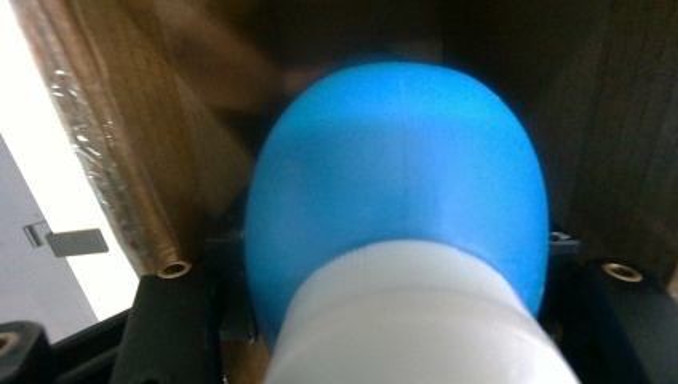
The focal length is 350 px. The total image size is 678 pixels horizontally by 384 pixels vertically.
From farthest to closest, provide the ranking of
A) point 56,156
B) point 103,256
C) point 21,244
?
point 21,244 > point 103,256 > point 56,156

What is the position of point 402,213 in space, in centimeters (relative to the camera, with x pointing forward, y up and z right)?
(6.4, -0.4, 1.2)

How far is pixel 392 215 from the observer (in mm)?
64

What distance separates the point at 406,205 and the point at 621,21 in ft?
0.203

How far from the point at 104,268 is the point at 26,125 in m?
0.117

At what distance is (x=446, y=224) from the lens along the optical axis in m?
0.065

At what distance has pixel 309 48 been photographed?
0.194m

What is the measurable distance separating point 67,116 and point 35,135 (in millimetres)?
252

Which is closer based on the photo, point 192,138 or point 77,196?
point 192,138

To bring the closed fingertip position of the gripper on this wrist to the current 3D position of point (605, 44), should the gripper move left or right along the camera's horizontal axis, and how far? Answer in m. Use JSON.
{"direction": "right", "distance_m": 0.051}

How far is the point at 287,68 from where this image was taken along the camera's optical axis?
0.197m

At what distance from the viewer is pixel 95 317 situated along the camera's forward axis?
31.6cm

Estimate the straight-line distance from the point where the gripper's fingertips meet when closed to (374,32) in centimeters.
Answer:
12.4

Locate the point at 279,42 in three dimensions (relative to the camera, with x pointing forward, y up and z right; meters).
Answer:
(0.186, 0.080, -0.032)

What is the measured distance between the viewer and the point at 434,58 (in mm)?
195

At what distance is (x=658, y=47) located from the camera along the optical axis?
0.216ft

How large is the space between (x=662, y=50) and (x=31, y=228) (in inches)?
15.49

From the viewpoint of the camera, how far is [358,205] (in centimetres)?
6.5

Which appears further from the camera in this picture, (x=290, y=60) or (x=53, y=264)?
(x=53, y=264)

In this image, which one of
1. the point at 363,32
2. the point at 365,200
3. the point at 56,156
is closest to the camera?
the point at 365,200

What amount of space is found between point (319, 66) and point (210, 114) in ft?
0.397

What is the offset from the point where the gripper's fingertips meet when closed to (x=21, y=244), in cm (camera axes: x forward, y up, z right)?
(18.3, -3.7, -28.3)

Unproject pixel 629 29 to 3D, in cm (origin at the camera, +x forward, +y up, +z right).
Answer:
(7.2, 3.4, 6.0)

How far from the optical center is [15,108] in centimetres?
22.9

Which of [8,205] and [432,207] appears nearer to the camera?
[432,207]

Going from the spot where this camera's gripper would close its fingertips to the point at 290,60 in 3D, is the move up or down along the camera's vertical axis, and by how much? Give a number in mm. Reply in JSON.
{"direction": "up", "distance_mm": 82}

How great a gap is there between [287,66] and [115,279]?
0.740 ft
